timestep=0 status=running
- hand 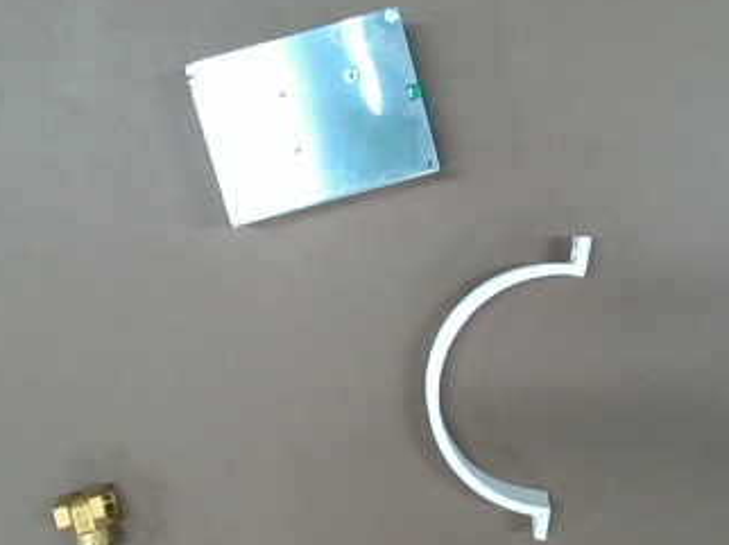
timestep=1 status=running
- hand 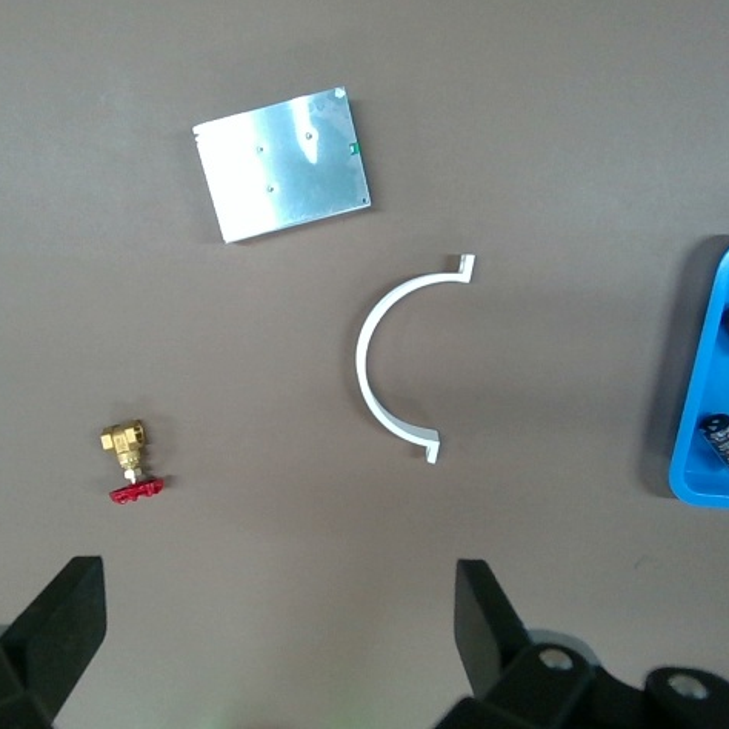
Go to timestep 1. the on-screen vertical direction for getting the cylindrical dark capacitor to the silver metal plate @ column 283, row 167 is up
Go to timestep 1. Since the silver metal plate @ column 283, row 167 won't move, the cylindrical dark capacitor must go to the left in the image to meet it.
